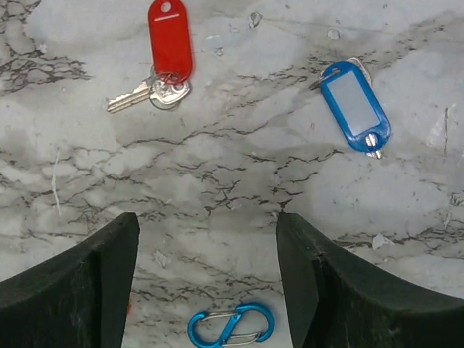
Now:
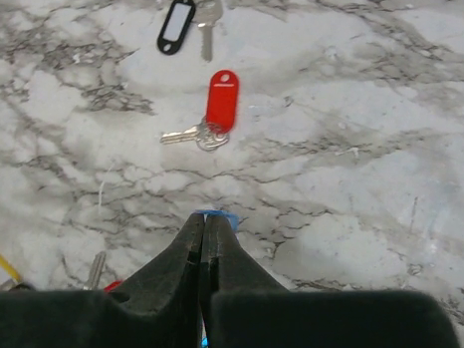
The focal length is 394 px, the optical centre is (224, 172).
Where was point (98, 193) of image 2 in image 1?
[52, 192]
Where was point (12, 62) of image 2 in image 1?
out of view
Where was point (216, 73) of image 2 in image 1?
[153, 3]
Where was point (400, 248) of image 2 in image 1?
[436, 177]
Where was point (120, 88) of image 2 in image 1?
[38, 53]
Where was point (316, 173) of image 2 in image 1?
[311, 105]
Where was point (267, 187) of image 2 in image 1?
[254, 138]
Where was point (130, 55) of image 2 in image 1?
[37, 6]
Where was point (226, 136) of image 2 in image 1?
[187, 84]
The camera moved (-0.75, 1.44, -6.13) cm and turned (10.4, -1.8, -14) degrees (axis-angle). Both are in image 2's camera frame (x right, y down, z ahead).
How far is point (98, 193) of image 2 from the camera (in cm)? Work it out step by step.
In image 1: (52, 192)
Lens distortion: small
Without the rotation = (52, 192) rotated by (-10.4, 1.8, 14) degrees = (55, 222)
Disparity in x = 55 − 98 = -43 px
Pixels from centre = 55 − 224 = -169 px
Depth = (focal length × move right − pixels from centre × move ahead) ÷ disparity = (394 × (-0.75) − (-169) × (-6.13)) ÷ (-43) = (-295.5 − 1035.97) ÷ (-43) = -1331.47 ÷ (-43) = 31.0 cm
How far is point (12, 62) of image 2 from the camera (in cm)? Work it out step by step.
In image 1: out of view, so can't triangulate
Depth ≈ 35.0 cm
